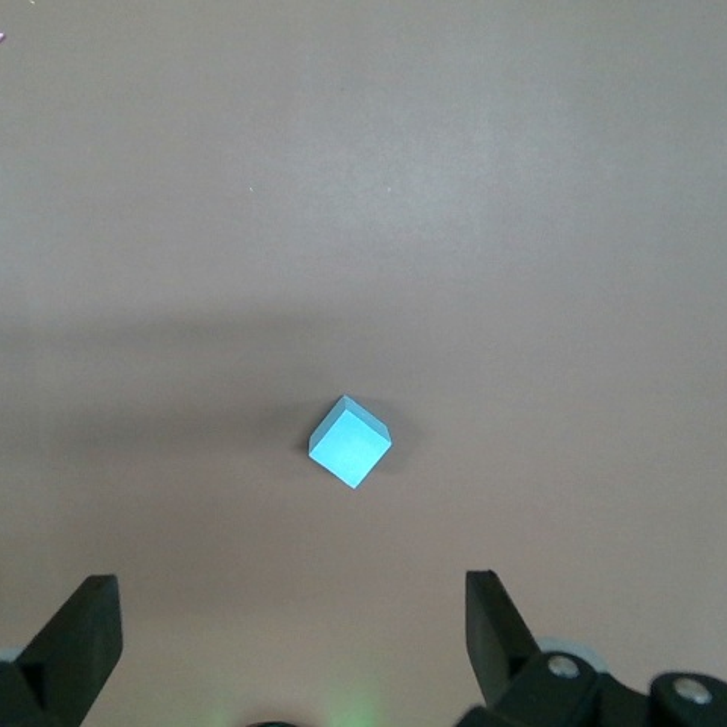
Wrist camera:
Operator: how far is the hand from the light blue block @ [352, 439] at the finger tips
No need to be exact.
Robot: 41 cm
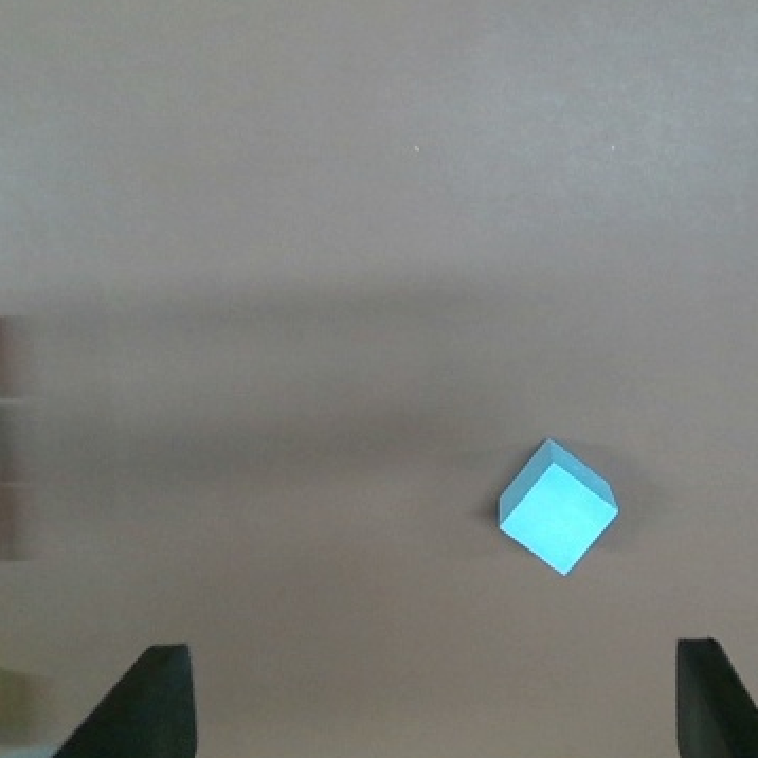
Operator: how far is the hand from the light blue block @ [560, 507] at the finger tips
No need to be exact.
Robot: 40 cm
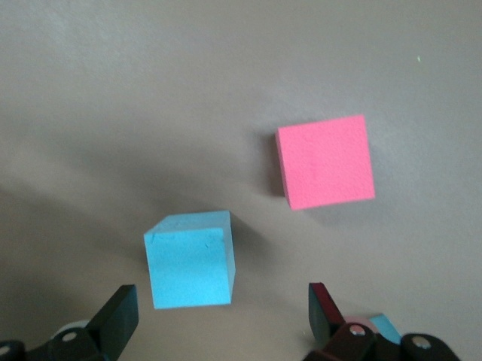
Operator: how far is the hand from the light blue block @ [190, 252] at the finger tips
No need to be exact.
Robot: 6 cm
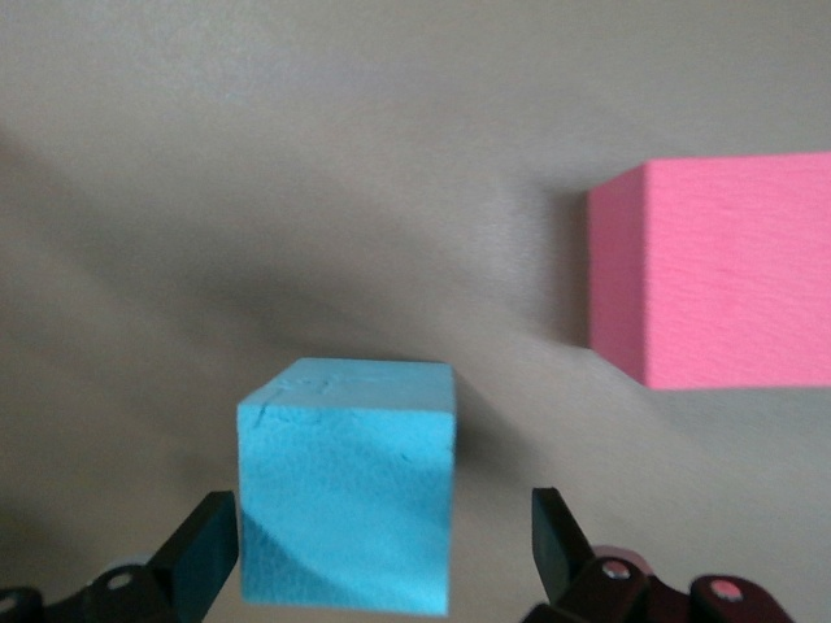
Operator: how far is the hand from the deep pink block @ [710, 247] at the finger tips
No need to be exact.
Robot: 12 cm
